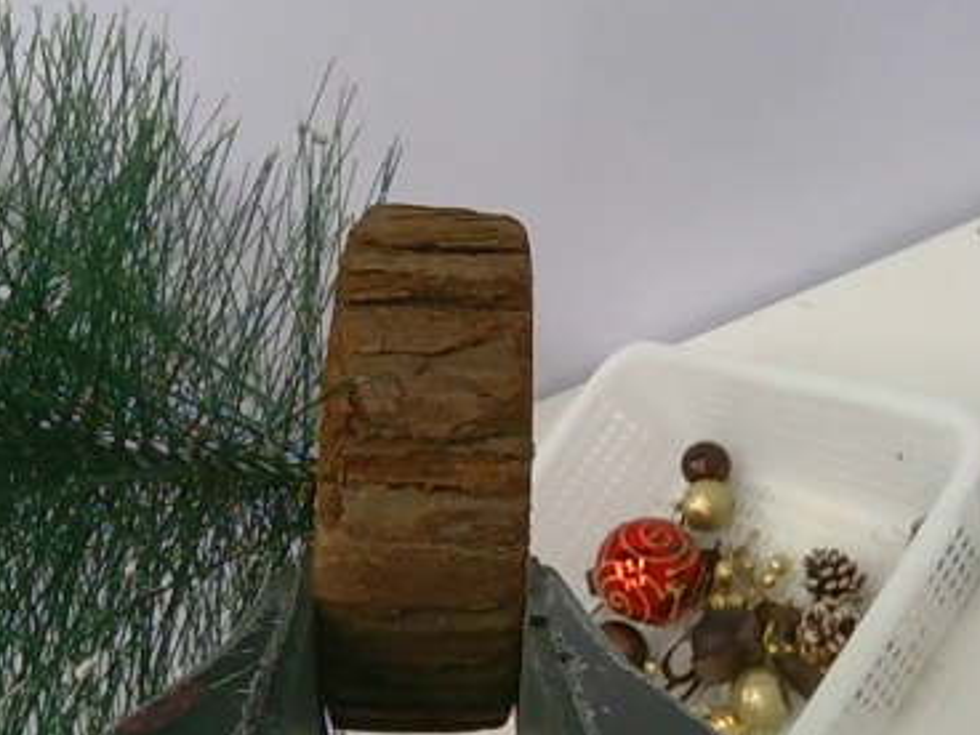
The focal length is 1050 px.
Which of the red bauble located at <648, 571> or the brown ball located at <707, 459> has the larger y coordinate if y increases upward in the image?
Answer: the brown ball
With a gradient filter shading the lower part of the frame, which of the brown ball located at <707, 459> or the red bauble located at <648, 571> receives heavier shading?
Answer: the red bauble
